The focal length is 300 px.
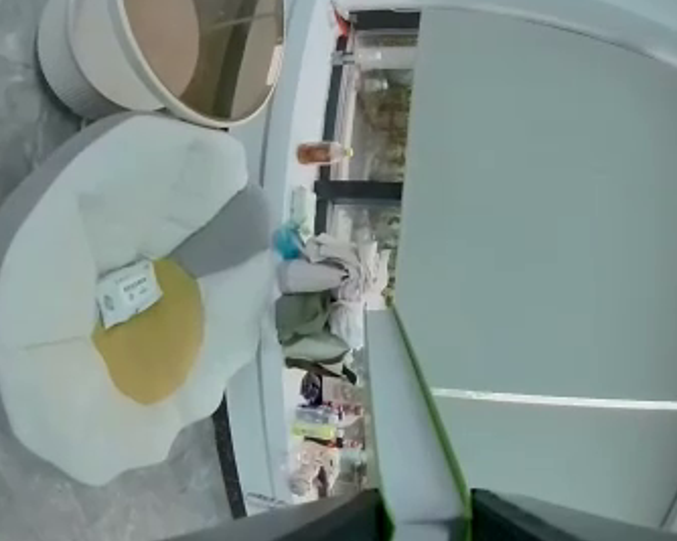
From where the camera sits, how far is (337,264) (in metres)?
1.147

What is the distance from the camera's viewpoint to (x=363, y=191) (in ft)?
4.394

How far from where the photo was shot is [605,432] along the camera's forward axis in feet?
3.067

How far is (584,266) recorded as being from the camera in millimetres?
1022

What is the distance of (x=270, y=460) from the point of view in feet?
3.960

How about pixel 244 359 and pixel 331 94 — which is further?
pixel 331 94

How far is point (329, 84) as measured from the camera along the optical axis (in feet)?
4.684

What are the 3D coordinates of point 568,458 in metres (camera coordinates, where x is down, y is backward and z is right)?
(0.865, -0.982, 1.059)

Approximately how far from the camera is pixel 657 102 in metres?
0.920

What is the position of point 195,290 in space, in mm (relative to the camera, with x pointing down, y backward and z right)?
(51, -988, -454)

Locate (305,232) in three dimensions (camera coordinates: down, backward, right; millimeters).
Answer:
(-149, -1240, -130)

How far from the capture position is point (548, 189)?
1.082m

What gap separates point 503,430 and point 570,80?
5.364ft

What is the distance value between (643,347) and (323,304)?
4.718ft

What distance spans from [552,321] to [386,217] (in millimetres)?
915

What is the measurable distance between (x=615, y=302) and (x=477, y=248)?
0.672 m

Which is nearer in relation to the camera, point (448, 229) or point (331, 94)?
point (448, 229)

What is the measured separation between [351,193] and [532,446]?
1418 mm

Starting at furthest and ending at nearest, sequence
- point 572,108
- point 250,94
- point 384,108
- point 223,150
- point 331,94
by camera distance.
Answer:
point 384,108
point 331,94
point 572,108
point 250,94
point 223,150

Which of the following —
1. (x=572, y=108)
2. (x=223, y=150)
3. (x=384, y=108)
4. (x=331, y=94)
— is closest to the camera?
(x=223, y=150)

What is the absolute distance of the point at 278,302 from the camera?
1.152 meters

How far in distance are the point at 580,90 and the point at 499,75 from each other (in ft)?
1.211

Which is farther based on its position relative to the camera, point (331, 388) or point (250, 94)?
point (331, 388)
